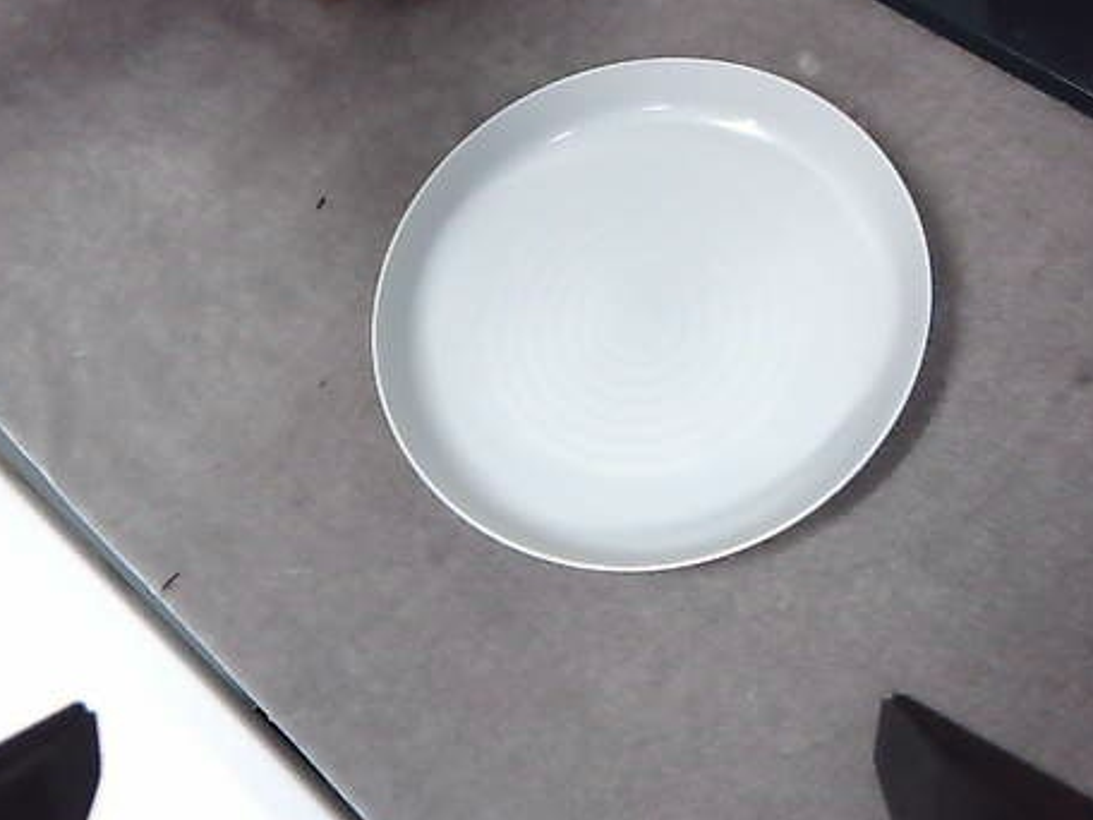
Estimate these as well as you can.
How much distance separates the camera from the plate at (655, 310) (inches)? 14.7 inches
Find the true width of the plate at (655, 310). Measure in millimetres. 186 millimetres
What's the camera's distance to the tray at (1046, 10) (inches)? 14.3 inches
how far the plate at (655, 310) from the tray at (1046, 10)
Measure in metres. 0.163 metres
